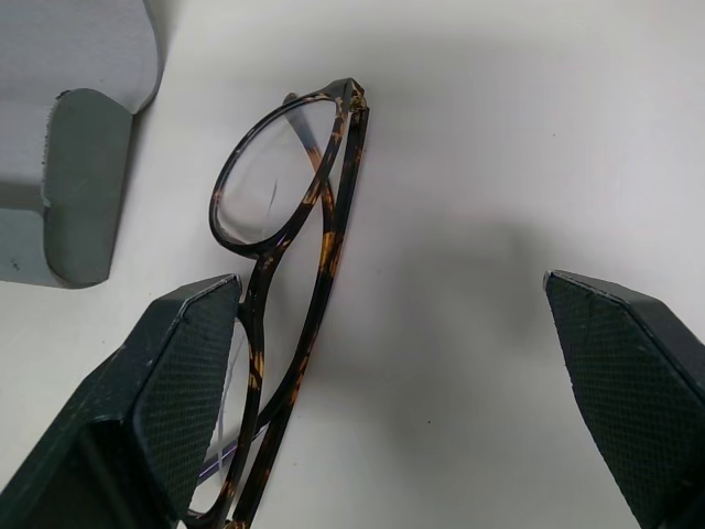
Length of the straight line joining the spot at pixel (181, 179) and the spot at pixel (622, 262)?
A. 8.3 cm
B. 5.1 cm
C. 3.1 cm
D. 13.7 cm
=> D. 13.7 cm
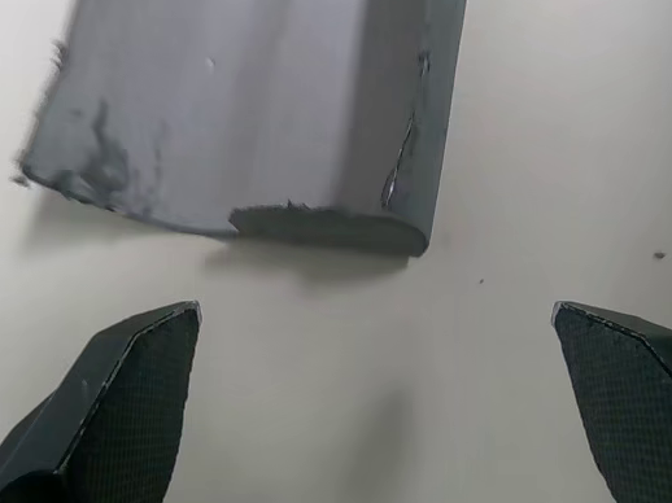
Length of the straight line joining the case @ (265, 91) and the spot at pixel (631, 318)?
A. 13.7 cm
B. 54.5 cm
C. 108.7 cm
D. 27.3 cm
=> A. 13.7 cm
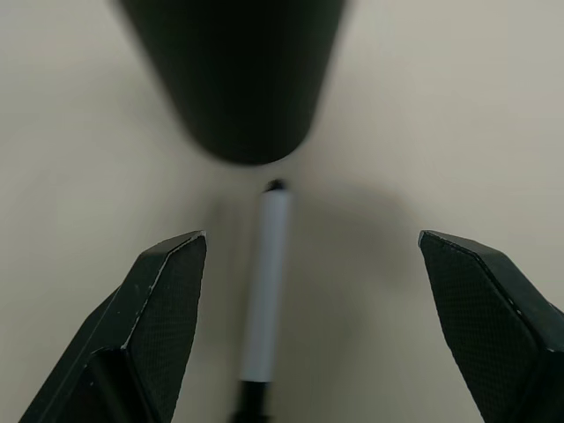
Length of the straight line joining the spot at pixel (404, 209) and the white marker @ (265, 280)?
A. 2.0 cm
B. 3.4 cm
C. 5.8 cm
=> C. 5.8 cm
